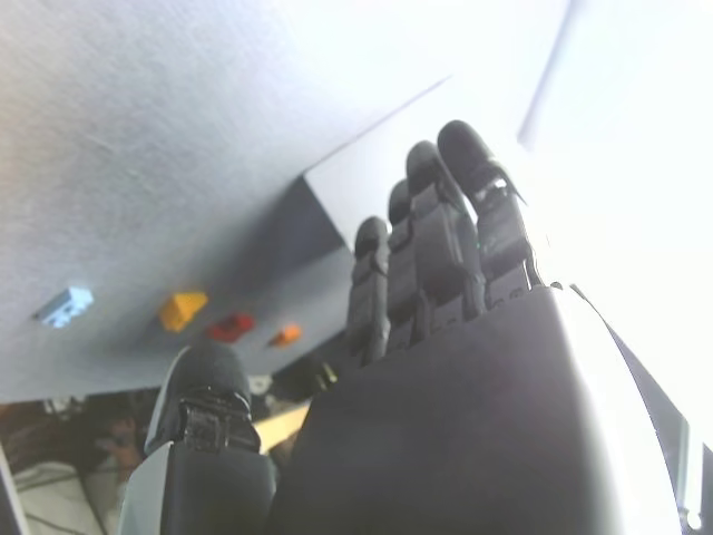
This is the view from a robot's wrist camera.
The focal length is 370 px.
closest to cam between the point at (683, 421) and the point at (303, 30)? point at (303, 30)
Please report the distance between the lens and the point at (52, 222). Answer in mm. 197
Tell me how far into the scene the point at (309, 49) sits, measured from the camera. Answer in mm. 197
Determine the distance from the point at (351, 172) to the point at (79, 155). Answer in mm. 161
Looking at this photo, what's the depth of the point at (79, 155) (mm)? 175
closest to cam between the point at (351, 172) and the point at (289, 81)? point at (289, 81)
